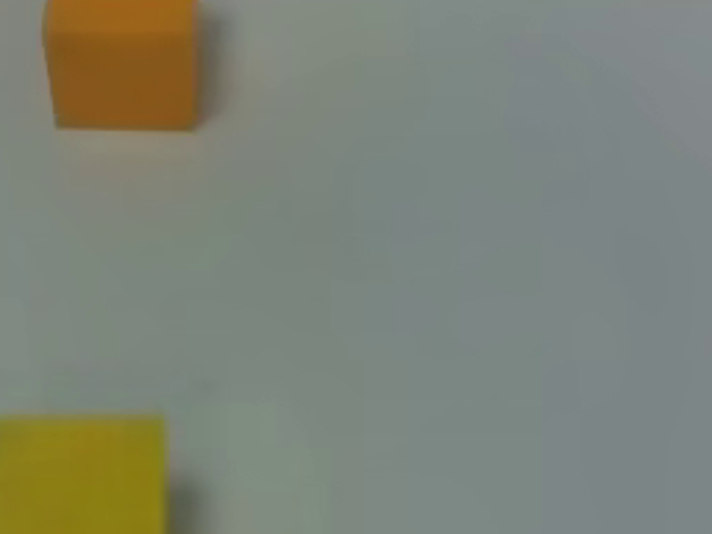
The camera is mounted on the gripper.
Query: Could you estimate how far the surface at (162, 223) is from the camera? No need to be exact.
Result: 18 in or so.
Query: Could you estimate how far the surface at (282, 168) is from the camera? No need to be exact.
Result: 18 in or so.
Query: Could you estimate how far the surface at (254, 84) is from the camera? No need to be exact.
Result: 19 in or so.
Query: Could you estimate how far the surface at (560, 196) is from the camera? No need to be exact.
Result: 18 in or so.
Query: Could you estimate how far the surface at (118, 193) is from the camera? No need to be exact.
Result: 18 in or so.
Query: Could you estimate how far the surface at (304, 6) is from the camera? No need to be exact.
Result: 20 in or so.
